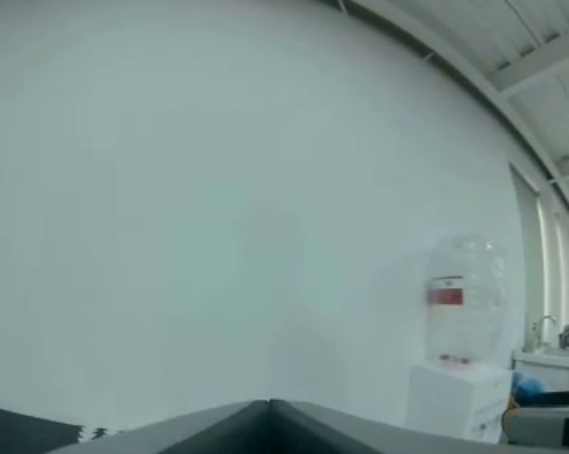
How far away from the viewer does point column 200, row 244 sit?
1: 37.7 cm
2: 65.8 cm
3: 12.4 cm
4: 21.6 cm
2
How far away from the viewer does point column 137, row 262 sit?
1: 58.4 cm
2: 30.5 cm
1
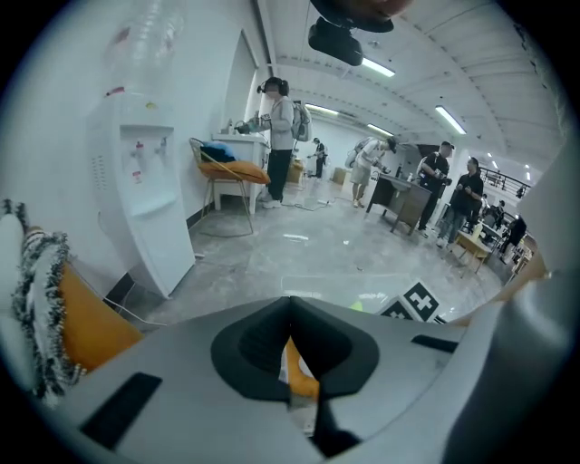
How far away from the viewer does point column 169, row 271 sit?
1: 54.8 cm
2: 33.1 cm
1
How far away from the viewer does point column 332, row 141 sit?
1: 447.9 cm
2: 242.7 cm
1
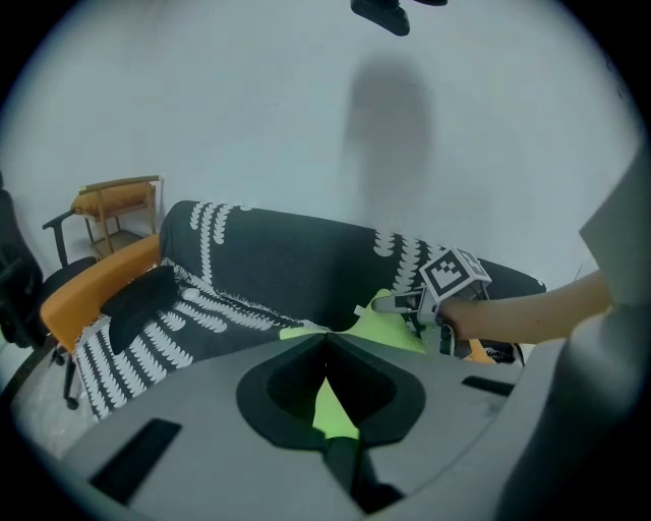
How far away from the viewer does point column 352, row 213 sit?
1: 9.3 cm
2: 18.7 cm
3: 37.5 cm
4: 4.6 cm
3
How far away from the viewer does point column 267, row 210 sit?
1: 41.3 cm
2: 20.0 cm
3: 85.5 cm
1
